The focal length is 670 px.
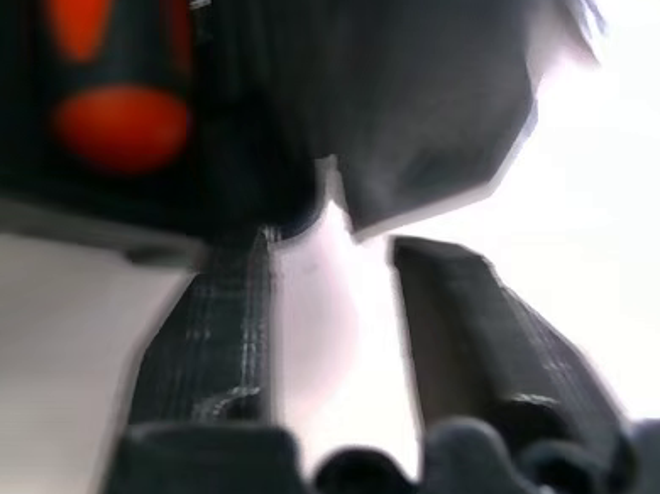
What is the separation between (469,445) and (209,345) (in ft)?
0.09

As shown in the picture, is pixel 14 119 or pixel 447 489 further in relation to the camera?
pixel 14 119

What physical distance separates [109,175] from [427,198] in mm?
58

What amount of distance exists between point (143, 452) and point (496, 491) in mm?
32

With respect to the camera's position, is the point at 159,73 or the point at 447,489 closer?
the point at 447,489

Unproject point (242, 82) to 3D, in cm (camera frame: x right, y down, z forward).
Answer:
(-1.7, -3.1, 12.5)

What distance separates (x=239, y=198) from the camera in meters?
0.13

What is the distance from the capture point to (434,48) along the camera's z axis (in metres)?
0.11

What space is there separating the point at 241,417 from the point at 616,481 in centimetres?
3.5

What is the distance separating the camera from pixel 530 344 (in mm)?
77

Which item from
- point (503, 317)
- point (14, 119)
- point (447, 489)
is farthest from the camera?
point (14, 119)

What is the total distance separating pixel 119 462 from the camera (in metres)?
0.06

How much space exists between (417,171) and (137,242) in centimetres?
5.2

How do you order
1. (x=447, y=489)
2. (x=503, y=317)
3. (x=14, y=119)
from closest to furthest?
(x=447, y=489), (x=503, y=317), (x=14, y=119)

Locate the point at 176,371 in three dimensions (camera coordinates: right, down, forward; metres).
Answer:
(-0.016, 0.013, 0.068)

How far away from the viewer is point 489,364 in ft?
0.24

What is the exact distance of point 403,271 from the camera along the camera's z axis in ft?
0.32

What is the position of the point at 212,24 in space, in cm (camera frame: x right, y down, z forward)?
(-2.3, -4.3, 12.8)

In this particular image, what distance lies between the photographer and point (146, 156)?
116 mm

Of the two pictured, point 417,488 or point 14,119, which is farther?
point 14,119

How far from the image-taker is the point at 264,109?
125mm

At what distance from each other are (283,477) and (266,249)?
4.5cm

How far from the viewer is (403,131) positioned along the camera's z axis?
11.6 centimetres
